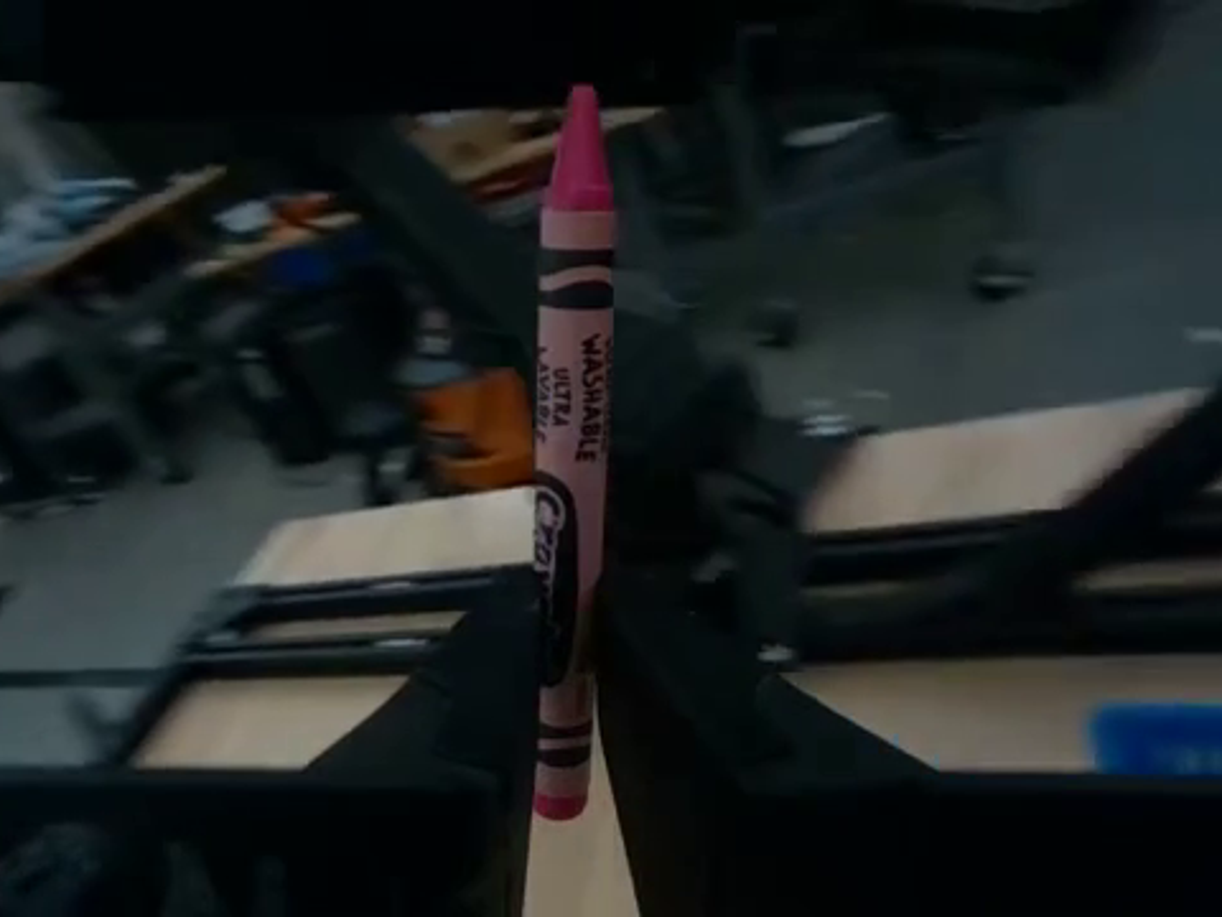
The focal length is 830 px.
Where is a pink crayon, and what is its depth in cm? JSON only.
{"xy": [579, 202], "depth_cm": 8.8}
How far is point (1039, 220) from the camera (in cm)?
233.8
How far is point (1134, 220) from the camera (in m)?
2.14
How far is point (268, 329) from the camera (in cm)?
275.1
